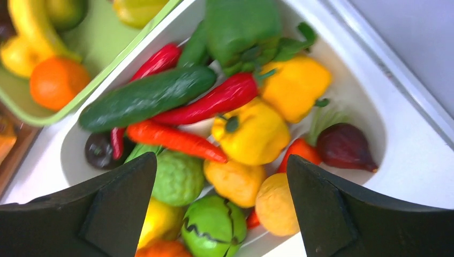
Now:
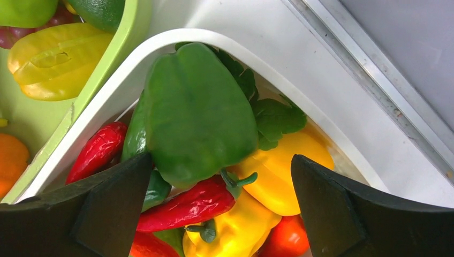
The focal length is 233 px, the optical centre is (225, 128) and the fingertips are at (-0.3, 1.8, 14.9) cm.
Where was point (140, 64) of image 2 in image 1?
out of view
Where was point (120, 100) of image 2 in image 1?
[180, 27]
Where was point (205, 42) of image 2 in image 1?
out of view
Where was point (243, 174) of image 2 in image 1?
[265, 70]
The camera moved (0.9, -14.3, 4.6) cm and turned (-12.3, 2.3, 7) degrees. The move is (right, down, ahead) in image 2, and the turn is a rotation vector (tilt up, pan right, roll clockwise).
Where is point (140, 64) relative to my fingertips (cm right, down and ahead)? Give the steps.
Match in image 1: out of view, so can't triangulate
Depth by eye: about 16.3 cm
Right of the camera = (x - centre x) * depth / focal length = (140 - 225) * 16.3 / 233 = -5.9 cm
Down from the camera = (y - centre y) * depth / focal length = (64 - 128) * 16.3 / 233 = -4.5 cm
From the fingertips = (right, down, depth) - fingertips = (-5.9, -4.5, 16.3) - (-0.3, 1.8, 14.9) = (-5.6, -6.3, 1.4) cm
Would closing now pinch that exact spot? no
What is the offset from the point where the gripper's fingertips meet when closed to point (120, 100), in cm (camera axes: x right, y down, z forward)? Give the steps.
Match in image 1: (180, 27)
Lens distortion: small
Without the rotation = (180, 27) rotated by (12.3, -2.3, -7) degrees = (147, -33)
Disparity in y = -33 - 100 = -133 px
Pixels from centre = -33 - 128 = -161 px
Depth = (focal length * move down - pixels from centre * move ahead) / disparity = (233 * (-14.3) - (-161) * 4.6) / (-133) = (-3331.9 - (-740.6)) / (-133) = -2591.3 / (-133) = 19.5 cm
Right of the camera = (x - centre x) * depth / focal length = (120 - 225) * 19.5 / 233 = -8.8 cm
Down from the camera = (y - centre y) * depth / focal length = (100 - 128) * 19.5 / 233 = -2.3 cm
From the fingertips = (right, down, depth) - fingertips = (-8.8, -2.3, 19.5) - (-0.3, 1.8, 14.9) = (-8.5, -4.1, 4.6) cm
Would closing now pinch that exact spot? no
